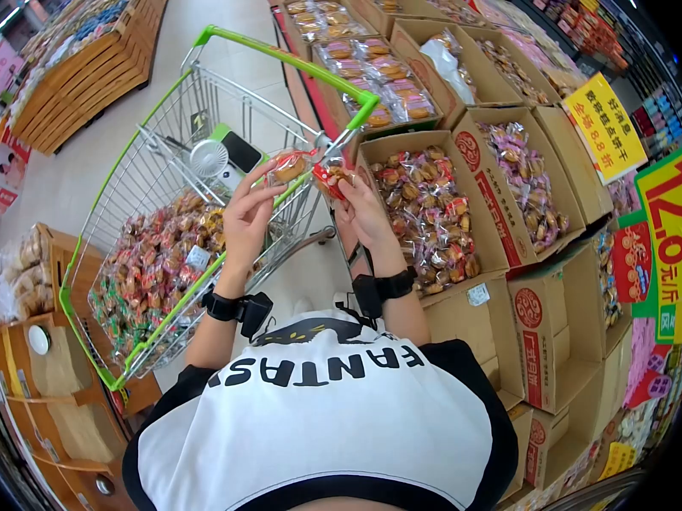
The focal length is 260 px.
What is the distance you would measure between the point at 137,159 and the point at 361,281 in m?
0.734

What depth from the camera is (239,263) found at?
12.42 inches

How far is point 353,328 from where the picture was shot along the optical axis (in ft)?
1.222

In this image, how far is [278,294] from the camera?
1.276m

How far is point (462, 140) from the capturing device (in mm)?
572

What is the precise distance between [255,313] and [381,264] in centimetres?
20.2

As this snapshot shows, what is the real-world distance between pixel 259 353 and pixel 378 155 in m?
0.568

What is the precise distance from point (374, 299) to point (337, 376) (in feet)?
0.590

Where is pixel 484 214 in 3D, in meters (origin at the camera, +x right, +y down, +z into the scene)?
(0.369, -0.100, 0.592)

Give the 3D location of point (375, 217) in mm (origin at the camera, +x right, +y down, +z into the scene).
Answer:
(51, -54, 374)

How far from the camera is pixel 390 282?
0.388 metres

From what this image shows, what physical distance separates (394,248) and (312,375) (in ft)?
0.740

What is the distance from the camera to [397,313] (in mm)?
390

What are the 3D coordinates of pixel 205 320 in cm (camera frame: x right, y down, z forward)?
(-19.3, 9.7, 33.2)

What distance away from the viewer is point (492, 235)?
1.918ft

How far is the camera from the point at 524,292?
519mm

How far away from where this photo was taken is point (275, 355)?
0.834 feet

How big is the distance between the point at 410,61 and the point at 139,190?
94.2cm
